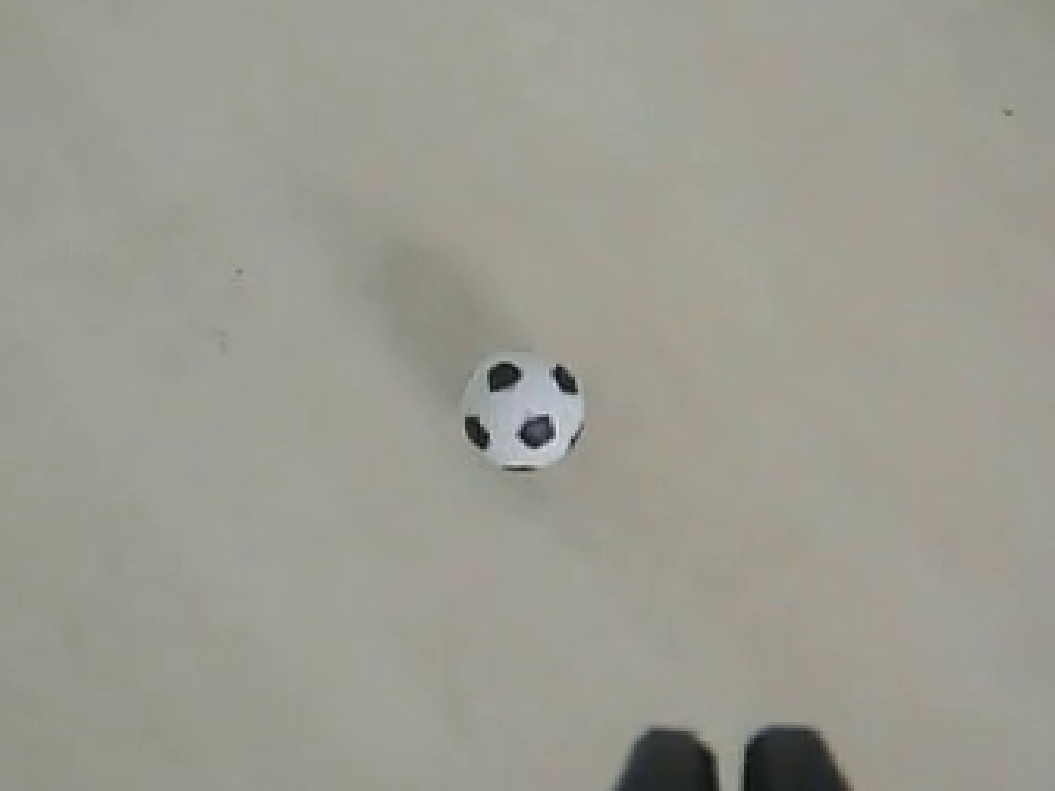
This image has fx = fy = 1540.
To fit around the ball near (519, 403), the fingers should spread 3.3 centimeters.
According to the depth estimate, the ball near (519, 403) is 42.4 centimeters from the camera.
